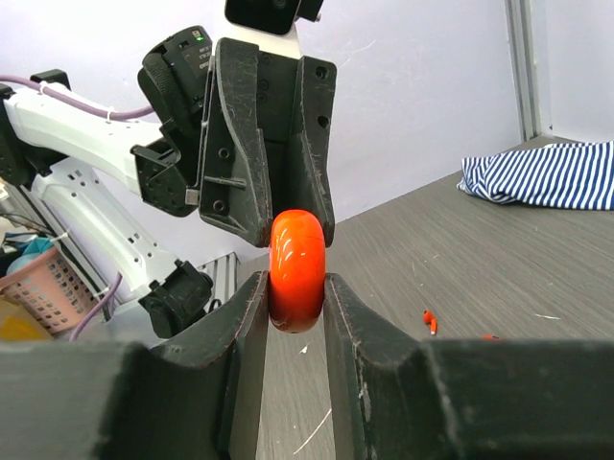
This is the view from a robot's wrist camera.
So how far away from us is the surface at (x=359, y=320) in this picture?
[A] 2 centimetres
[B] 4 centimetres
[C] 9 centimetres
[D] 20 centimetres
[C]
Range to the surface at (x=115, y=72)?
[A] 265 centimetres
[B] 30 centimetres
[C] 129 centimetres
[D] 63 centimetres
[D]
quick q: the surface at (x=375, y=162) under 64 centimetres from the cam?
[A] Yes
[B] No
[B]
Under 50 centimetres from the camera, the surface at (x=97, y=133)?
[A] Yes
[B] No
[A]
